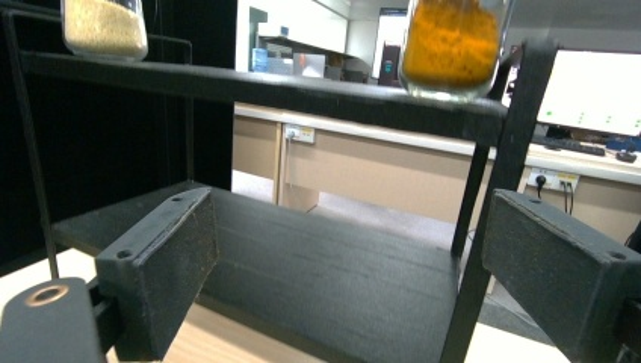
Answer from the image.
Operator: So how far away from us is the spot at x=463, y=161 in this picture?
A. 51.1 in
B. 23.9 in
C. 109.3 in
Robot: A
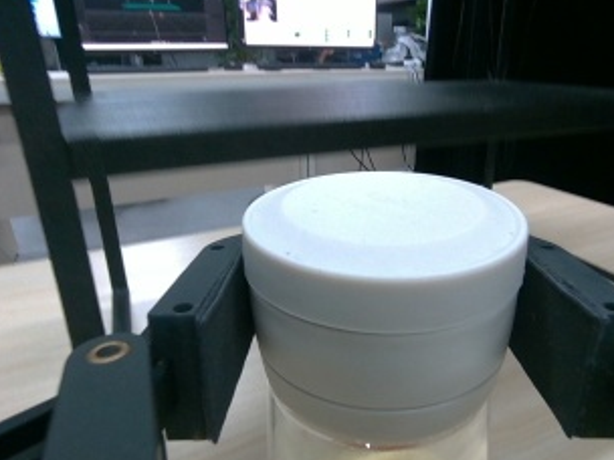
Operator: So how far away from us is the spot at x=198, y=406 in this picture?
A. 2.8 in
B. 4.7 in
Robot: A
